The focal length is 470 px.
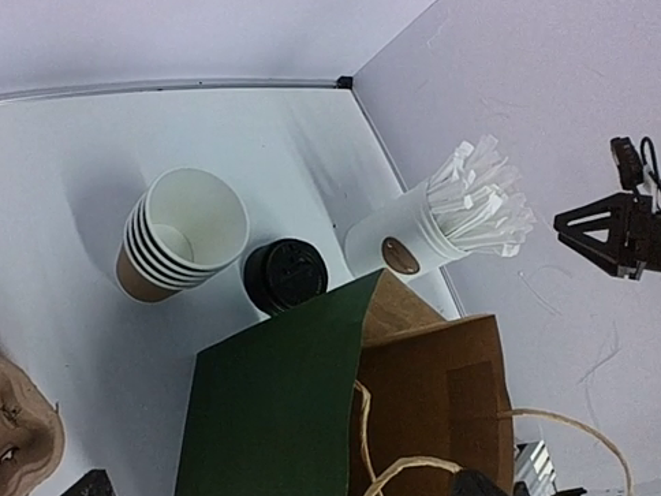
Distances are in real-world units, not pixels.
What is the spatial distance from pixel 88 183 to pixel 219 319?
202 mm

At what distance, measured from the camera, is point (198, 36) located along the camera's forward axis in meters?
0.526

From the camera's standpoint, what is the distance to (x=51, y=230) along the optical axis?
39.6 cm

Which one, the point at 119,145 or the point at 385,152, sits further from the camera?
the point at 385,152

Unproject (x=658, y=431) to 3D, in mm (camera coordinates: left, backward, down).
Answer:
(-527, -572, 280)

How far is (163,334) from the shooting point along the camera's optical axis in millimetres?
431

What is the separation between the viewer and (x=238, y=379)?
13.18 inches

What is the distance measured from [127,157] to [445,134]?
49.8 centimetres

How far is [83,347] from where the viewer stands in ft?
1.234

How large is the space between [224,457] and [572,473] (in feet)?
2.263

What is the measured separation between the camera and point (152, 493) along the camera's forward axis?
1.183 feet

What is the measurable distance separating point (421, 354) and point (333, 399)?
139 millimetres

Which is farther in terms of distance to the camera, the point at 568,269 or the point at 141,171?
the point at 568,269

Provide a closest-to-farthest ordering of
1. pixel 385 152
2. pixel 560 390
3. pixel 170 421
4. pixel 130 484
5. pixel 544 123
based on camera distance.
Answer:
pixel 130 484 < pixel 170 421 < pixel 544 123 < pixel 560 390 < pixel 385 152

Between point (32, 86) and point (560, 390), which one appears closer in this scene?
point (32, 86)

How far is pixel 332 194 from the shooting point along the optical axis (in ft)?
2.168

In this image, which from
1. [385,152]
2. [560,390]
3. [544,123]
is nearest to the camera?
[544,123]

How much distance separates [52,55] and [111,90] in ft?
0.310

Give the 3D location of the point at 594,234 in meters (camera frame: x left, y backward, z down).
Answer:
(-0.292, -0.457, -0.016)

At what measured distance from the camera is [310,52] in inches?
27.12

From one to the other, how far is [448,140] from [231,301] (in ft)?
1.492

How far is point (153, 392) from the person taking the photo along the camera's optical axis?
0.402 metres

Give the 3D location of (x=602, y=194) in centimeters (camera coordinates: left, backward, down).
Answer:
(-39.2, -58.8, -7.7)
